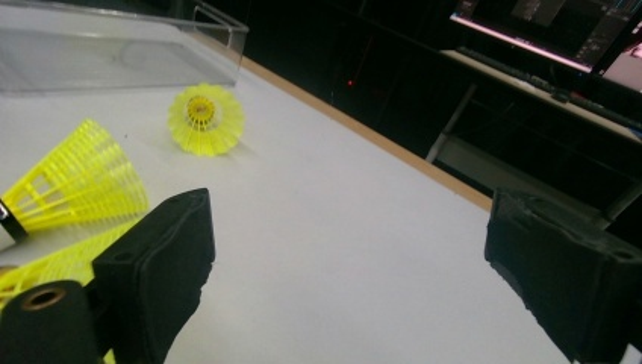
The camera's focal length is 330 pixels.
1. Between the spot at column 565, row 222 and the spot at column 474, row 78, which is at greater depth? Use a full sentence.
Given the spot at column 565, row 222 and the spot at column 474, row 78, the farther one from the lens is the spot at column 474, row 78.
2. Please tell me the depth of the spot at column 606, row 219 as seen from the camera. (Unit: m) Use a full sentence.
As far as I can tell, the spot at column 606, row 219 is 1.39m from the camera.
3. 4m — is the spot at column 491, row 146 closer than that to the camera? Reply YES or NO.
YES
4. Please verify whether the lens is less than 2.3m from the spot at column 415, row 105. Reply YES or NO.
YES
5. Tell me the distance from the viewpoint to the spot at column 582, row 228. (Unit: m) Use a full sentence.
The depth at the spot at column 582, row 228 is 0.07m.
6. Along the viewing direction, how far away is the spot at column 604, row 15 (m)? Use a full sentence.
As far as I can tell, the spot at column 604, row 15 is 1.23m from the camera.
